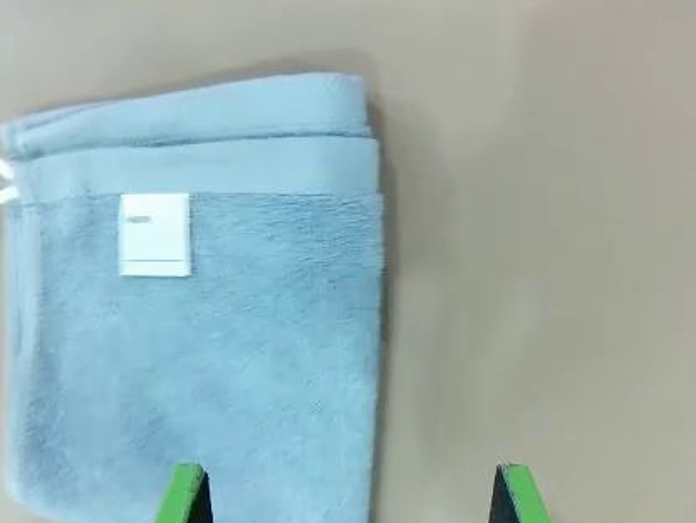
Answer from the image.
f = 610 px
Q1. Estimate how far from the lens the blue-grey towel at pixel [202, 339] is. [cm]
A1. Its depth is about 22.8cm.

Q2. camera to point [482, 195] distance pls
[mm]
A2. Roughly 209mm.

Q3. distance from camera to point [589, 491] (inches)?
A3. Its depth is about 8.2in.

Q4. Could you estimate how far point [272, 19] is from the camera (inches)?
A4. Somewhere near 8.8in.

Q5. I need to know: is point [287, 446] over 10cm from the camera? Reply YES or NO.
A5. YES.

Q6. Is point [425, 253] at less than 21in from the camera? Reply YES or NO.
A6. YES.

